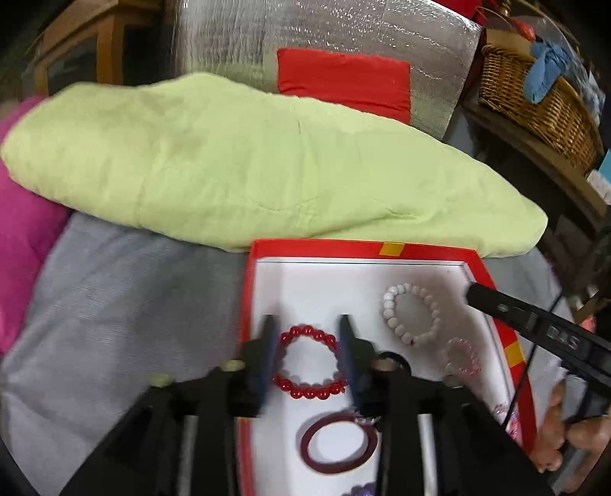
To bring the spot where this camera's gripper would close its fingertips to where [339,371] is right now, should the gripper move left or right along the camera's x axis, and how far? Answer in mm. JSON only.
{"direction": "right", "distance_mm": 26}

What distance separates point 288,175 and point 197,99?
237 mm

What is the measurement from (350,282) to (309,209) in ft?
0.258

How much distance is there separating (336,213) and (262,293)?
0.334 feet

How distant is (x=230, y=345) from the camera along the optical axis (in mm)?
170

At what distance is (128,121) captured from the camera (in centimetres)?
15.5

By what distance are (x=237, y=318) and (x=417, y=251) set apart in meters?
0.192

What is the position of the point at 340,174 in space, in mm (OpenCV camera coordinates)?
(35, -88, 221)

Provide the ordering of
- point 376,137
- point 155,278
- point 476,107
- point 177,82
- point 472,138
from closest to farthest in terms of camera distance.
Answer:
point 155,278 → point 376,137 → point 177,82 → point 476,107 → point 472,138

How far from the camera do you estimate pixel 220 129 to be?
208mm

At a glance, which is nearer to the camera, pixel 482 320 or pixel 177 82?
pixel 482 320

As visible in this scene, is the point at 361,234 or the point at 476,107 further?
the point at 476,107

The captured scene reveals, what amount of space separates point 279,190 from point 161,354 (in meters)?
0.172

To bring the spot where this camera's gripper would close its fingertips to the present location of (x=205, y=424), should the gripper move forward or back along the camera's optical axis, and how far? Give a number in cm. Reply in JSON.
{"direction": "back", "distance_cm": 7.9}

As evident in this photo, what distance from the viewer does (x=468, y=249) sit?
23.8cm

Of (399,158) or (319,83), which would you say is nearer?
(399,158)

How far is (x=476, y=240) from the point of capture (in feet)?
0.818

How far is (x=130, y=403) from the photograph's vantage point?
11.8cm

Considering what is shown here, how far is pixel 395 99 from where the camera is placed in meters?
0.530

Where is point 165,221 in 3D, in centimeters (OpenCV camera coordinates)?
(-12.5, -3.7, 18.1)

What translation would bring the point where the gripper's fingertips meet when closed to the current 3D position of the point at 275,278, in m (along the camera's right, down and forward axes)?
(-0.026, -0.020, 0.081)

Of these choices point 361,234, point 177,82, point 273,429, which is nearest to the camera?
point 273,429

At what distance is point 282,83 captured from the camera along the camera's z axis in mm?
536

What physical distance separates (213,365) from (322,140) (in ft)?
0.802

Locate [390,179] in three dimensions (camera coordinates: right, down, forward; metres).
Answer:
(0.093, -0.090, 0.234)

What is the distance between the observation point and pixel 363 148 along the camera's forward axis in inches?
9.39

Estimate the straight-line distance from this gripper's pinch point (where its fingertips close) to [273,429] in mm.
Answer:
82
